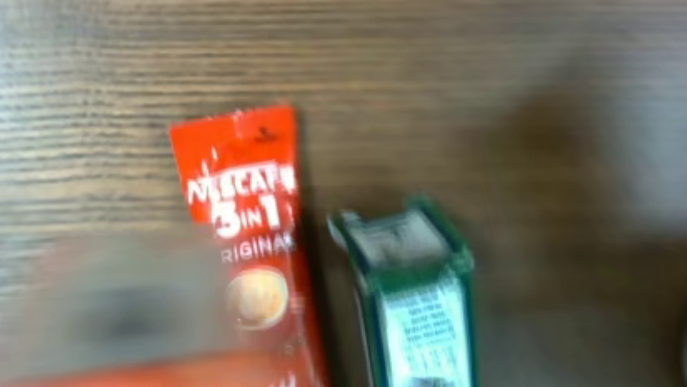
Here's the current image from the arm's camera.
Depth estimate for the point at 566,177, please. Report lengths in cm. Round it.
~17 cm
Depth reading at the point at 269,311? Report lengths in cm. Round it.
~15 cm
From this vantage point, how far off is the point at 502,219? Report lengths in cm. Round it.
~17 cm
Taking depth into account, what's the distance between the point at 502,219 and the point at 269,311? Report lengths in cm. Round it.
~7 cm
please estimate depth for the point at 627,20
Report lengths in cm. Round it.
~16 cm
Roughly how far is the point at 646,219 from the point at 627,20 in the actual scene? Report lengths in cm. Round it.
~6 cm
